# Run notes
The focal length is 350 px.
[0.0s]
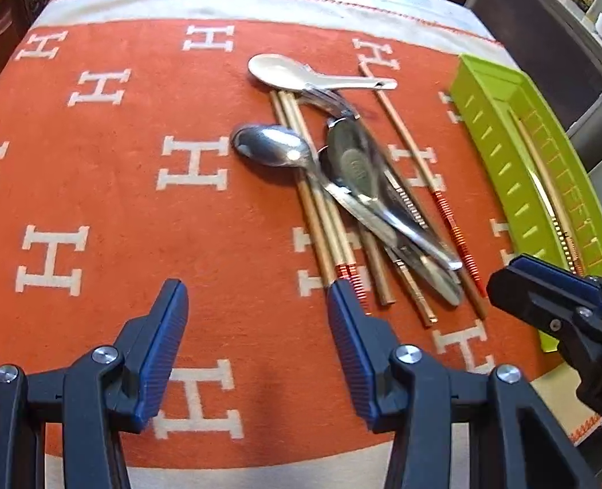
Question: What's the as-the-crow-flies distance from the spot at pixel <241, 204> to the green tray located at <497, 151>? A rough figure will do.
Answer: ~23 cm

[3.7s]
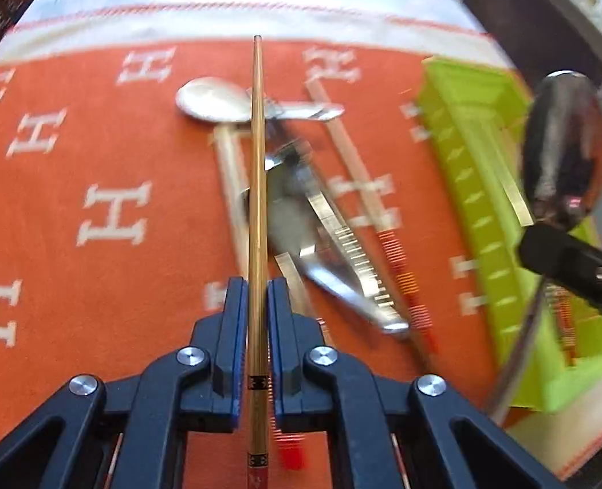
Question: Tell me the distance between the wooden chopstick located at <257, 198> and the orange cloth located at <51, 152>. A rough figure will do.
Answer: ~20 cm

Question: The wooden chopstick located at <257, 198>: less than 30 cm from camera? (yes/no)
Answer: yes

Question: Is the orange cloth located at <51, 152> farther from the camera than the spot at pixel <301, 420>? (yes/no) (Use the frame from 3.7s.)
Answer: yes

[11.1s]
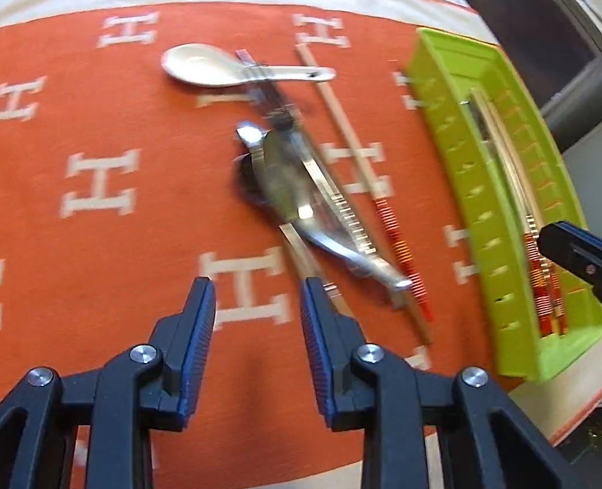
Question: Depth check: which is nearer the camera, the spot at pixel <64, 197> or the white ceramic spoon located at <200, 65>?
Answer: the spot at pixel <64, 197>

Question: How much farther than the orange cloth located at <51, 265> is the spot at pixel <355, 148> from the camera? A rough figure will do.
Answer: ~7 cm

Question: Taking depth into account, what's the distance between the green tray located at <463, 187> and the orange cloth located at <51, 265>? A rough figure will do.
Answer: ~29 cm

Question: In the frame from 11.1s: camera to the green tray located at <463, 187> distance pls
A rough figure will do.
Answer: ~25 cm

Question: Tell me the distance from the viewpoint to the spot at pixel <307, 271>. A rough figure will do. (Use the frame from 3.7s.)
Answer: ~22 cm

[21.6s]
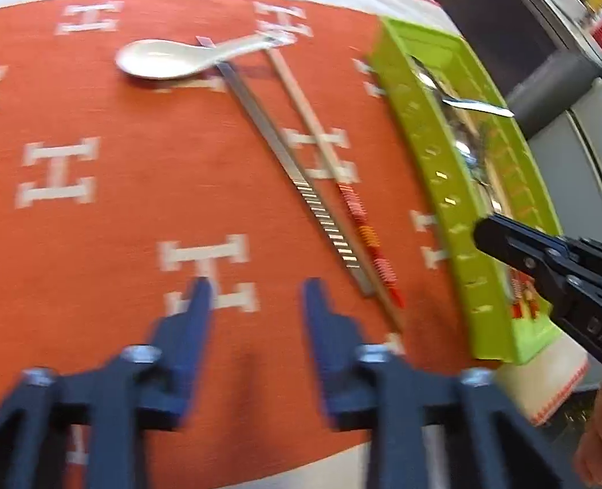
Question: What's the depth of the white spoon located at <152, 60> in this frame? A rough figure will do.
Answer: ~20 cm

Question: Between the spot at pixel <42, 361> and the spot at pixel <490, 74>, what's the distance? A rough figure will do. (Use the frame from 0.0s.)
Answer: ~47 cm

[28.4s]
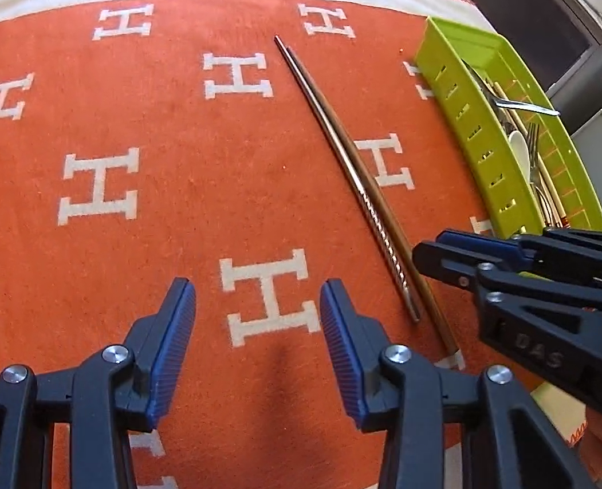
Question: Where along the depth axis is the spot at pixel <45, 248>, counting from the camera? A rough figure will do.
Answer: ~15 cm

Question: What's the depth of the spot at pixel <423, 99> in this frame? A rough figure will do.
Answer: ~26 cm

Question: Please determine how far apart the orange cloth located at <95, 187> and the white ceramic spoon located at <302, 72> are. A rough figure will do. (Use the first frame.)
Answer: ~19 cm

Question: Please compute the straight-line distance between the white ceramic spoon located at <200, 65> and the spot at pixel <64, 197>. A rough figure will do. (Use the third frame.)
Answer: ~14 cm

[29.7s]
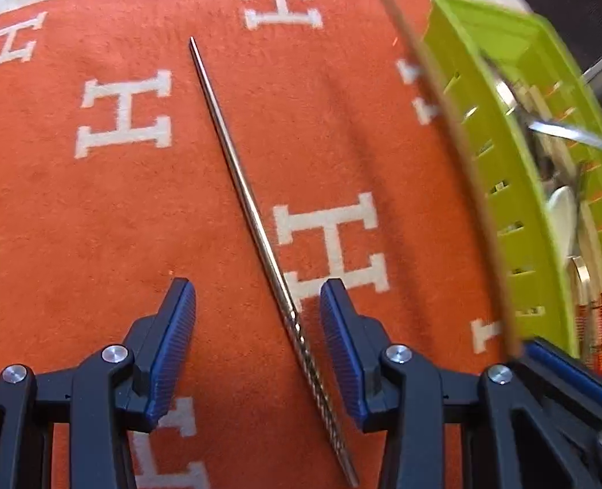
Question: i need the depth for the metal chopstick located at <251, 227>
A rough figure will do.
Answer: ~14 cm

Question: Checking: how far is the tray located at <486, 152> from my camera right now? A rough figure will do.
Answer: ~15 cm

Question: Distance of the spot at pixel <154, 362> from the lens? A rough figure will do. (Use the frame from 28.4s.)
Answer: ~8 cm

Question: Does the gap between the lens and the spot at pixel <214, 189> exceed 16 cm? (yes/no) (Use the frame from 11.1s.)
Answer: yes

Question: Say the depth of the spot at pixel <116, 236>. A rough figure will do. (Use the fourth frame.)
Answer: ~18 cm

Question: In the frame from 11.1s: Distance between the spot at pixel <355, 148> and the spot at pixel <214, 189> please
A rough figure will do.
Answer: ~10 cm

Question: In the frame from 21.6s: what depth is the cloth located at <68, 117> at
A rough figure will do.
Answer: ~18 cm

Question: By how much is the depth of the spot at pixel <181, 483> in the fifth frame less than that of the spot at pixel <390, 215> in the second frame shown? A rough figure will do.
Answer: 12 cm

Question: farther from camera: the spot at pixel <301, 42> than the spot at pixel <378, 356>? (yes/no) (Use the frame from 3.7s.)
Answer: yes

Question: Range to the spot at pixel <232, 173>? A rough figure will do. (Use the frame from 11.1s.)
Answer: ~22 cm

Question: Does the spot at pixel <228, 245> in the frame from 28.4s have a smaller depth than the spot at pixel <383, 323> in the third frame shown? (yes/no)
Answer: yes

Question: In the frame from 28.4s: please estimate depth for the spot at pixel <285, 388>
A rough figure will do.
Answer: ~17 cm

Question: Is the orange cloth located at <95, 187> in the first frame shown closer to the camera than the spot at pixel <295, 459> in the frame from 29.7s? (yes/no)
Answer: no

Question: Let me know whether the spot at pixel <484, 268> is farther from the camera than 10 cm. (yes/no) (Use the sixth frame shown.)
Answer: yes

